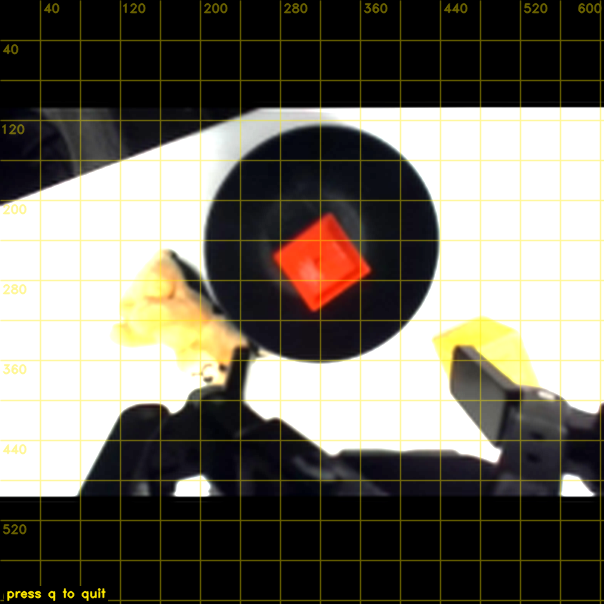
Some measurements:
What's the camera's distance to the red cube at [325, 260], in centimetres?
Roughly 32.9 cm from the viewpoint.

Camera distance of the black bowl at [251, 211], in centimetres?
Roughly 31.8 cm.

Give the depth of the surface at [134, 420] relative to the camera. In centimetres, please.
Maybe 9.6 cm.

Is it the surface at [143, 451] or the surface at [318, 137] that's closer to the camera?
That would be the surface at [143, 451].

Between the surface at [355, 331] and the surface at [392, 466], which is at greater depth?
The surface at [355, 331] is further away.

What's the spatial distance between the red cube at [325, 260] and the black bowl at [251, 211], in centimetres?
Straight line: 7.7 cm.

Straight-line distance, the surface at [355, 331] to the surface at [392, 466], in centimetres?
It comes to 23.5 cm.

